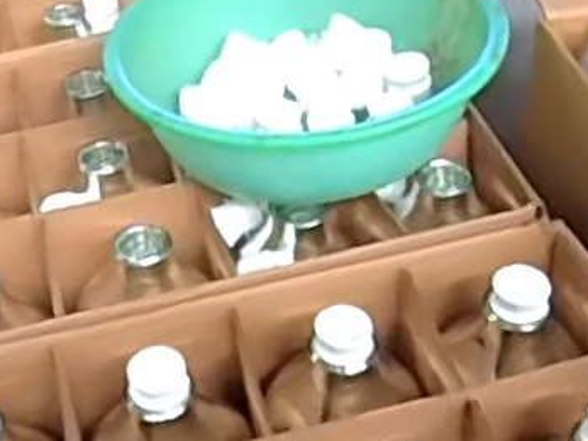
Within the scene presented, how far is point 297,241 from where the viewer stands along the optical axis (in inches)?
36.97

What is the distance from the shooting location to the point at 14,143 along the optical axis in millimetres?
1081

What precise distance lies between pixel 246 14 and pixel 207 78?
9.2 cm

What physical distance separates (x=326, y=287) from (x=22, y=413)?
0.893 ft

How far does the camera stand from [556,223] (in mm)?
902

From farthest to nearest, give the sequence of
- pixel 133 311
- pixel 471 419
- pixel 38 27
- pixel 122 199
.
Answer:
pixel 38 27 → pixel 122 199 → pixel 133 311 → pixel 471 419

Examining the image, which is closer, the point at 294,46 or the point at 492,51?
the point at 492,51

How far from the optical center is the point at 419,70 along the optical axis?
3.365 feet

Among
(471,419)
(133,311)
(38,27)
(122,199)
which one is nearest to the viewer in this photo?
(471,419)

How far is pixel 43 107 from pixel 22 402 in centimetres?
46.9

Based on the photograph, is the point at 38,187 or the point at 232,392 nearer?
the point at 232,392

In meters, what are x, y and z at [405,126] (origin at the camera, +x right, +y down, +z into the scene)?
(0.091, -0.076, 0.854)

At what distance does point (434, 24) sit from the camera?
1.05m

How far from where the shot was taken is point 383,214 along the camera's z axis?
96.9 centimetres

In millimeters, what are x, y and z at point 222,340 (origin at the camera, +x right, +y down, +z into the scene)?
(-61, 103, 898)

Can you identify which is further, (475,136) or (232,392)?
(475,136)

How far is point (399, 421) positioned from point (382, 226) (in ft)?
0.77

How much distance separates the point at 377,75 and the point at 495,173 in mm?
151

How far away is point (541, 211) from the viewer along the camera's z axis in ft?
3.02

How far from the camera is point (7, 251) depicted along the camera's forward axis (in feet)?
3.13

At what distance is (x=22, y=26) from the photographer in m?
1.30

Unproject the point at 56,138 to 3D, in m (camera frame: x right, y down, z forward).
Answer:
(-0.251, -0.087, 1.094)

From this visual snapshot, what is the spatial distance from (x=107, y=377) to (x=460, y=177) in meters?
0.37
